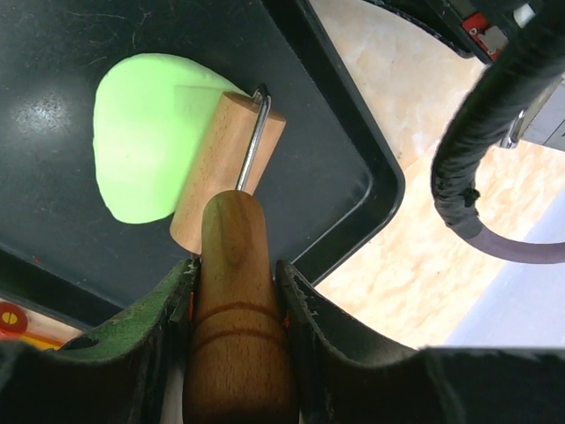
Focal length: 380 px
Which object has the greater depth, point (209, 170) or point (483, 176)? Answer: point (483, 176)
Checking: how far is point (142, 335) from my camera right now? Give it in cm. Answer: around 7.5 centimetres
How far does the camera sit from point (81, 99)? Give it in cm. Answer: around 19.5 centimetres
